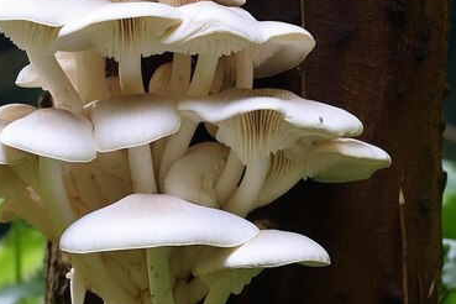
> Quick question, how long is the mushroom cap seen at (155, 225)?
Taking its longest dimension, the mushroom cap seen at (155, 225) measures about 3.1 inches.
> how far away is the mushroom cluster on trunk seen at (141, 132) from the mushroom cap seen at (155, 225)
A string stretched from the mushroom cap seen at (155, 225) to the mushroom cluster on trunk seen at (141, 132) would measure 1.7 inches.
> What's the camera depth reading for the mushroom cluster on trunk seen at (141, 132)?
The mushroom cluster on trunk seen at (141, 132) appears at a camera distance of 21.4 inches.
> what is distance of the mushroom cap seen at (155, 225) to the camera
From where the picture was taken, the mushroom cap seen at (155, 225) is about 20.7 inches away.
